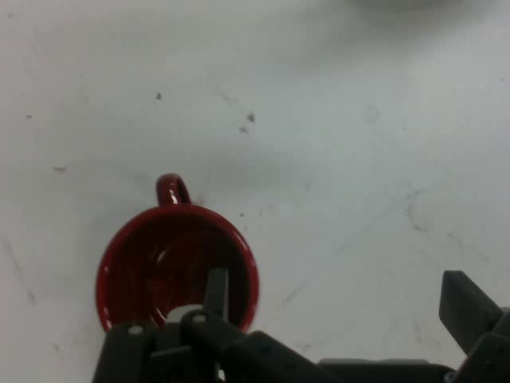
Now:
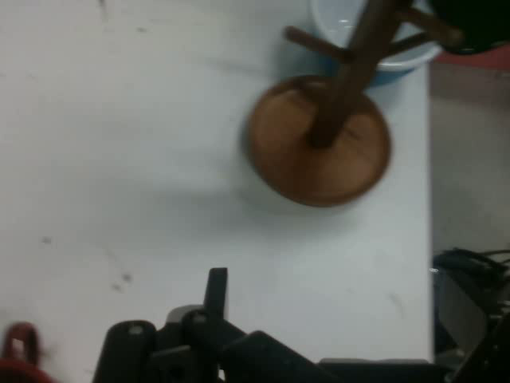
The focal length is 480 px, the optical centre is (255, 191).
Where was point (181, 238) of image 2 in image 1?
[291, 66]
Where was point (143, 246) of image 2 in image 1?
[253, 84]
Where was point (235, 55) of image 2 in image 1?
out of view
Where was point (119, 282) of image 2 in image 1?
[239, 125]
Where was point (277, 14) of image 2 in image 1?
out of view
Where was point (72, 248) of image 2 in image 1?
[182, 100]
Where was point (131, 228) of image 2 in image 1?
[236, 67]
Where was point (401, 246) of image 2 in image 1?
out of view
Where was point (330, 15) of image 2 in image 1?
out of view
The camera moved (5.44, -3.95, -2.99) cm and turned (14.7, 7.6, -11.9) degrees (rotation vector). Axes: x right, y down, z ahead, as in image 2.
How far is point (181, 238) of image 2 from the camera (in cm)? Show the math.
In image 1: (291, 66)
Lens distortion: small
Corrected for the turn = (291, 66) rotated by (-14.7, -7.6, 11.9) degrees = (239, 195)
Shift in x = 239 - 181 = 58 px
Pixels from centre = 239 - 255 = -16 px
Depth = (focal length * move right - pixels from centre * move ahead) / shift = (480 * 5.44 - (-16) * (-2.99)) / 58 = (2611.2 - 47.84) / 58 = 2563.36 / 58 = 44.2 cm
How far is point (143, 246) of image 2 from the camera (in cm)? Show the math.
In image 1: (253, 84)
Lens distortion: small
Corrected for the turn = (253, 84) rotated by (-14.7, -7.6, 11.9) degrees = (199, 203)
Shift in x = 199 - 143 = 56 px
Pixels from centre = 199 - 255 = -56 px
Depth = (focal length * move right - pixels from centre * move ahead) / shift = (480 * 5.44 - (-56) * (-2.99)) / 56 = (2611.2 - 167.44) / 56 = 2443.76 / 56 = 43.6 cm
